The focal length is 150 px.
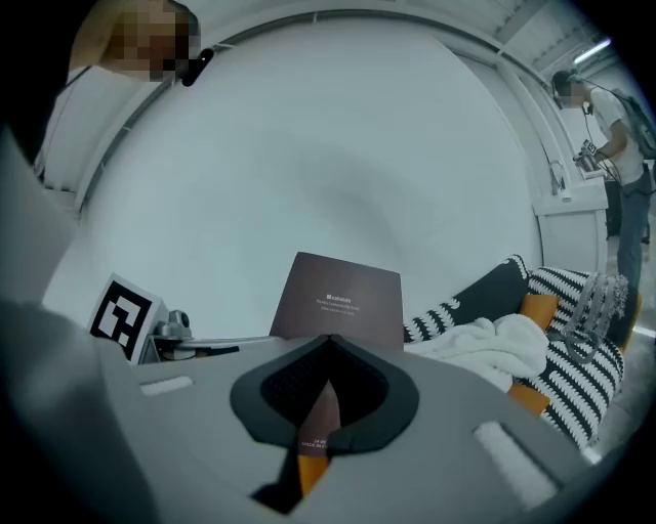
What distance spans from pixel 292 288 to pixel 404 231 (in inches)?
18.61

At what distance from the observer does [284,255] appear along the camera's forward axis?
535mm

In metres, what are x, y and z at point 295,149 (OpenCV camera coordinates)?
(-0.139, -0.402, 0.502)

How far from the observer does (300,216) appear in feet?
1.720

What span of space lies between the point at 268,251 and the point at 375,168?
1.613ft

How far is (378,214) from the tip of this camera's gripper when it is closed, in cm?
49.5

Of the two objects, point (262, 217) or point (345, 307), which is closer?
point (345, 307)

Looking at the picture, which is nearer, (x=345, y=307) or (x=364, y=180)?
(x=345, y=307)

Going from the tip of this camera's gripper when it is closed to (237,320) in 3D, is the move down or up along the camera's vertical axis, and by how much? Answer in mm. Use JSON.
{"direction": "down", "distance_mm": 206}

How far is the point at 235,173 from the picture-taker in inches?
19.95

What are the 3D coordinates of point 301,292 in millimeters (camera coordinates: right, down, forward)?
(-40, 44, 195)

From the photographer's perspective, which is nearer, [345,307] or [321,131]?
[345,307]

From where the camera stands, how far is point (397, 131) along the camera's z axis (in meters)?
0.497

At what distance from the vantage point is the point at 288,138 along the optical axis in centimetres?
49.7

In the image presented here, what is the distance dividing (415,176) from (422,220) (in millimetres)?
172

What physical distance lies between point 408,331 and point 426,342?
8.6 cm

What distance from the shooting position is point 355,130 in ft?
1.630

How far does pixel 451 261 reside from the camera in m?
0.536

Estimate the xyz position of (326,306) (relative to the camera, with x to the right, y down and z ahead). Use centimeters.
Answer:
(-0.8, 6.0, 18.8)

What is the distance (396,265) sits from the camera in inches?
21.17

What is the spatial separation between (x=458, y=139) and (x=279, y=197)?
84.1 centimetres

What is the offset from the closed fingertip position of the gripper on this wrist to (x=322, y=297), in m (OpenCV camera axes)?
(-0.007, -0.003, 0.087)

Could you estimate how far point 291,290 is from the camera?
19.5 centimetres

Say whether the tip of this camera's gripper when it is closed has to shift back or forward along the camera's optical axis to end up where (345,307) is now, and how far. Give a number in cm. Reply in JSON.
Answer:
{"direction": "forward", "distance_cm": 8.2}

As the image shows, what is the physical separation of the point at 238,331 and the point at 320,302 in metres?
0.587
